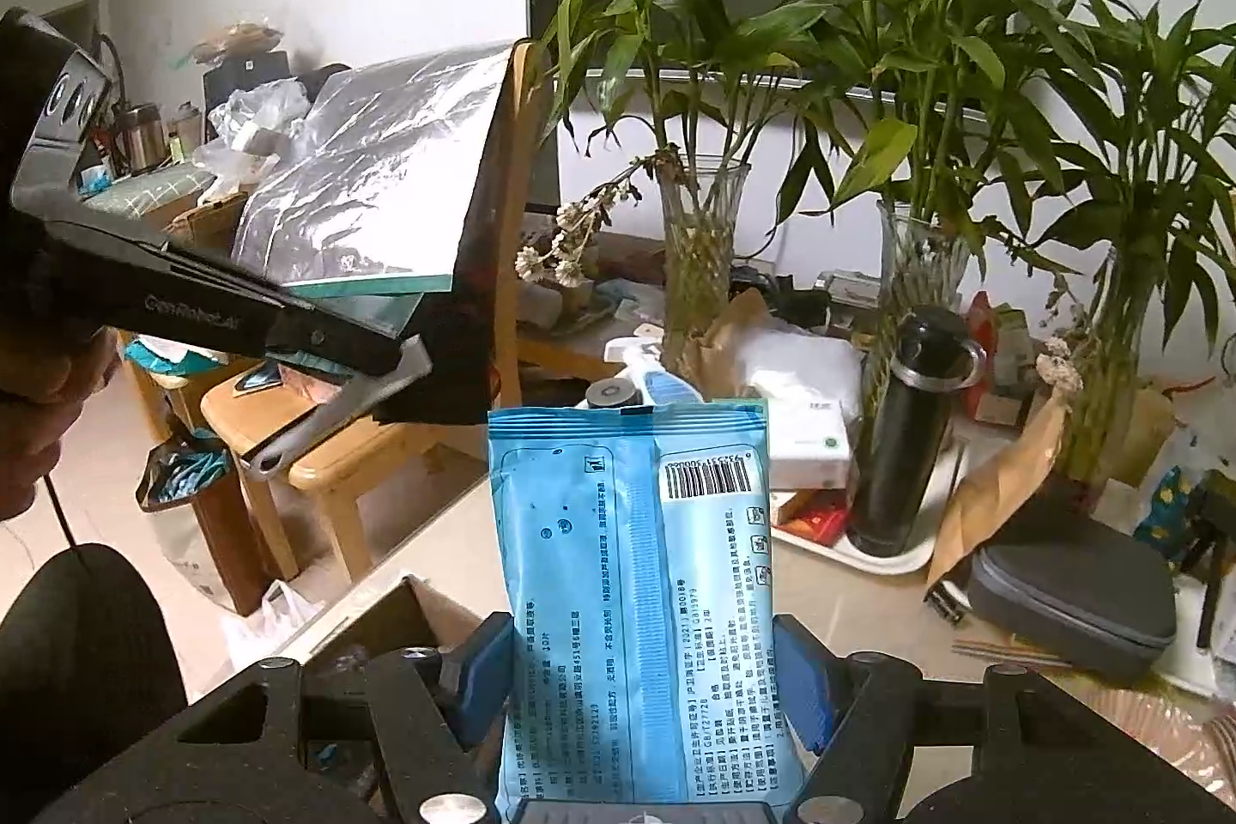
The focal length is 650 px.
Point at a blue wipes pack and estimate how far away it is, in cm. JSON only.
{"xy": [635, 589], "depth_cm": 13.2}
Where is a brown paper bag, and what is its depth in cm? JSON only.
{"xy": [997, 479], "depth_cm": 53.2}
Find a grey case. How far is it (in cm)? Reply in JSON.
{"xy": [1073, 597], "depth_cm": 43.9}
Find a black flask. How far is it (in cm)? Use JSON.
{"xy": [911, 426], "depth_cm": 50.7}
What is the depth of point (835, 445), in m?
0.58
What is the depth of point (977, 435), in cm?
85.8
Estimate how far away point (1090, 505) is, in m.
0.58
